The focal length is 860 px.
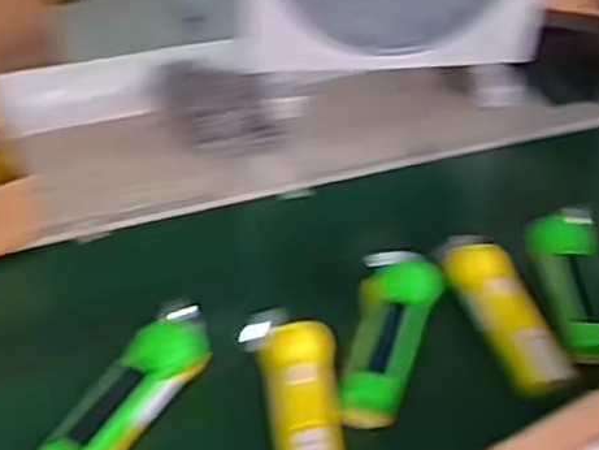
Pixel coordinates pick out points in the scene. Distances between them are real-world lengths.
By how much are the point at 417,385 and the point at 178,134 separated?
1.370 feet

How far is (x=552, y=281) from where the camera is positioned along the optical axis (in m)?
0.889

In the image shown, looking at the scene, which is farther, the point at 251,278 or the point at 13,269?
the point at 251,278

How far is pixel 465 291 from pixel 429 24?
0.392 metres

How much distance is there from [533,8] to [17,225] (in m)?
0.688

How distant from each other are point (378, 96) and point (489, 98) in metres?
0.172

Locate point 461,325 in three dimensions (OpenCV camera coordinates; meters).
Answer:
(0.165, 0.102, 0.868)

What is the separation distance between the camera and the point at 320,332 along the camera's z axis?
763 mm

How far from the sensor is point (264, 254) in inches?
49.47

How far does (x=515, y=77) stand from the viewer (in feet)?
3.901

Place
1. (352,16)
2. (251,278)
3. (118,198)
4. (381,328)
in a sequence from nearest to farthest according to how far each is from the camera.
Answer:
(381,328) → (118,198) → (352,16) → (251,278)

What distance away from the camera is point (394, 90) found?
1139mm

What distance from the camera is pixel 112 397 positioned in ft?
2.340

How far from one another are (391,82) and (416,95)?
36 millimetres

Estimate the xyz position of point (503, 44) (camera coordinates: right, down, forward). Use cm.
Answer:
(25.9, -22.7, 110.1)

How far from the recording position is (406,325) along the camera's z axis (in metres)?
0.787

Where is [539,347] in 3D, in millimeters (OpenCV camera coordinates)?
(216, 110, 766)

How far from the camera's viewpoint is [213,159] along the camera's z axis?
104.6 centimetres

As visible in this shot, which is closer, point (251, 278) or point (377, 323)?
point (377, 323)

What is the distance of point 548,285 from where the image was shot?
2.929 ft

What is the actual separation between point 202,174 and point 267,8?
0.764 feet

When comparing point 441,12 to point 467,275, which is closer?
point 467,275

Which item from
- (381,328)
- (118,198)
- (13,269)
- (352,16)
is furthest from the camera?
(352,16)
